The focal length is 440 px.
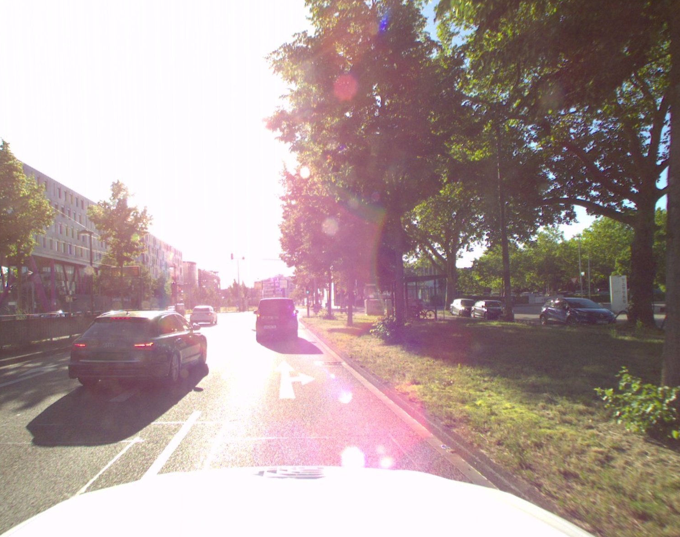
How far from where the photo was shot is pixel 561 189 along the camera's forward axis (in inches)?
840

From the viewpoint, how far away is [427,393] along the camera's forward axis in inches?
269

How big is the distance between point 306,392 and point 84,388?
12.1ft

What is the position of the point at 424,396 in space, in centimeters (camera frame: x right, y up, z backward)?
(123, -191, -677)

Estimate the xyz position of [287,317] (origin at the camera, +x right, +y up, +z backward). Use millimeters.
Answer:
(-2161, -1949, -17276)

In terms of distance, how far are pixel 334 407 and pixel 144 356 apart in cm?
320

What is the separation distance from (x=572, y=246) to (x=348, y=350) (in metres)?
77.7

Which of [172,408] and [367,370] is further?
[367,370]

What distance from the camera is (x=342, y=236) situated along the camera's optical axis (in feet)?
67.8

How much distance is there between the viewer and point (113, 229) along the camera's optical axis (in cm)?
2197

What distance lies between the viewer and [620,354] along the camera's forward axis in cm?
1020

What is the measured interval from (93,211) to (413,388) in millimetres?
21358

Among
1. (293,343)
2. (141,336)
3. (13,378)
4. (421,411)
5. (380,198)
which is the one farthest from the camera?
(293,343)

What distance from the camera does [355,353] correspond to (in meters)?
12.5

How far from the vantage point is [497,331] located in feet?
55.2

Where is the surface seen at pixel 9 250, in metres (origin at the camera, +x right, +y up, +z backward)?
(-10.16, 0.56, -12.38)

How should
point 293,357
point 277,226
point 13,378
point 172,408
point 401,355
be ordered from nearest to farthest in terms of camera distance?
point 172,408 < point 13,378 < point 401,355 < point 293,357 < point 277,226

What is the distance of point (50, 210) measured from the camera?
1400cm

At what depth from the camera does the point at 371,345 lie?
46.2 feet

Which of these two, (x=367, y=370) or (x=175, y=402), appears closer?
(x=175, y=402)

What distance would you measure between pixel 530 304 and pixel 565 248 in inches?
736

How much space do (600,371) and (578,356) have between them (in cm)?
193
